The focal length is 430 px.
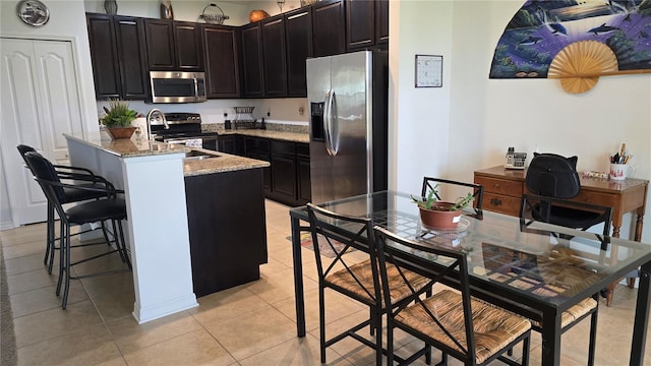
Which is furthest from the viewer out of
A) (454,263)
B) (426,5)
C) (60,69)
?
(60,69)

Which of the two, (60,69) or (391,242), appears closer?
(391,242)

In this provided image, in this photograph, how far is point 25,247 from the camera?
4086 millimetres

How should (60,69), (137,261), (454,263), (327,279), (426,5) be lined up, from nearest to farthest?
(454,263)
(327,279)
(137,261)
(426,5)
(60,69)

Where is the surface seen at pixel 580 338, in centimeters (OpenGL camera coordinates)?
(142, -86, -241)

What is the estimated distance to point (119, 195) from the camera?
3.68 meters

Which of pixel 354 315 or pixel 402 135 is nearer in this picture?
pixel 354 315

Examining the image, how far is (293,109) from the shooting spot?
6.13 metres

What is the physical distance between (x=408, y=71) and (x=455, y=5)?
31.5 inches

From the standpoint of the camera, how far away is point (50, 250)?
369cm

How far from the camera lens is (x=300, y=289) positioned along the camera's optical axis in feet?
7.93

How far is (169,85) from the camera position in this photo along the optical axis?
579 cm

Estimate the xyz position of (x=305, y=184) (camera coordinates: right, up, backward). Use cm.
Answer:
(-23, -2, -508)

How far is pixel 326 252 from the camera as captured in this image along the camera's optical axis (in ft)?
12.4

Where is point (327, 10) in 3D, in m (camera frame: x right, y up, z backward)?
(0.02, 1.84, -4.61)

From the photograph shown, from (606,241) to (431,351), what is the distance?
3.25 ft

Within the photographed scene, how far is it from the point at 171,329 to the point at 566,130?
3.13 metres

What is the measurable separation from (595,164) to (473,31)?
1511mm

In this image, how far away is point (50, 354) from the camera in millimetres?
2346

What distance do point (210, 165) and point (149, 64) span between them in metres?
3.35

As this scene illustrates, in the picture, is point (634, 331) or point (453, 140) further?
point (453, 140)

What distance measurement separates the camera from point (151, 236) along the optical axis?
2.62 metres

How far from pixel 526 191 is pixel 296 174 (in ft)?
9.06
